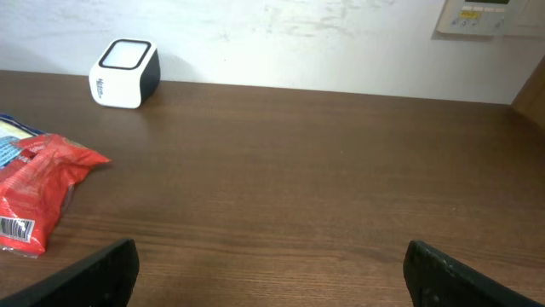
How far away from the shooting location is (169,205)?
1.045ft

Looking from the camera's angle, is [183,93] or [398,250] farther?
[183,93]

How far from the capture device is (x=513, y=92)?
2.016 ft

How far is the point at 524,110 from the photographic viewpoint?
599 millimetres

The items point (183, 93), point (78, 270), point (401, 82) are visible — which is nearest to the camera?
point (78, 270)

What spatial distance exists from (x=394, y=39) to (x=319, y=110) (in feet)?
0.695

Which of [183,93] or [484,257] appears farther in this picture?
[183,93]

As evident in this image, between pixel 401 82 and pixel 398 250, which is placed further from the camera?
pixel 401 82

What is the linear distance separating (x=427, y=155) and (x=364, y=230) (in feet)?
0.698

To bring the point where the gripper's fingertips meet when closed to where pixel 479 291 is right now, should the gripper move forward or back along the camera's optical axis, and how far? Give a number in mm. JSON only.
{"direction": "back", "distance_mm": 33}

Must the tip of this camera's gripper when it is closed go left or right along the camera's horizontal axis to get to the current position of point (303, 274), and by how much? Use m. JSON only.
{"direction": "right", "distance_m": 0.032}

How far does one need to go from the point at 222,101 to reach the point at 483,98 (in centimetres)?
58.5

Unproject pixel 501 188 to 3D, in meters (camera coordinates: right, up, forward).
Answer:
(0.328, -0.051, 0.386)

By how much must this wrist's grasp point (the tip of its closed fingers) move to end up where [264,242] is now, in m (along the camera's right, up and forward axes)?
(-0.006, -0.059, 0.192)

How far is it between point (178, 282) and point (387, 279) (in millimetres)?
196

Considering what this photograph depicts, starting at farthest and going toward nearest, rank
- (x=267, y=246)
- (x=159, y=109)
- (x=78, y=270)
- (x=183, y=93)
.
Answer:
(x=183, y=93), (x=159, y=109), (x=267, y=246), (x=78, y=270)

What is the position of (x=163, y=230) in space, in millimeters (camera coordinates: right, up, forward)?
(-112, -82, 289)

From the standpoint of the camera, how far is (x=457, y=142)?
48.0 centimetres

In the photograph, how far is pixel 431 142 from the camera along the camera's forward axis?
473mm

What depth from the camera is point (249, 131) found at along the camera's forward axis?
1.505ft

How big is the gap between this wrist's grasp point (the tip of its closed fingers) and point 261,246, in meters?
0.198

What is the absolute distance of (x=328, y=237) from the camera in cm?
29.8

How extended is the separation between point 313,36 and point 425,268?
1.783ft

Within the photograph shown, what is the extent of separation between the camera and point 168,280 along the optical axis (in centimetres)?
24.7

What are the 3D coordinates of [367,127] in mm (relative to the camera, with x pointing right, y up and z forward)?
(177, 45, 501)

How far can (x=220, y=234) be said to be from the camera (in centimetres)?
29.0

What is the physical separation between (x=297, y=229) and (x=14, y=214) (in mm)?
271
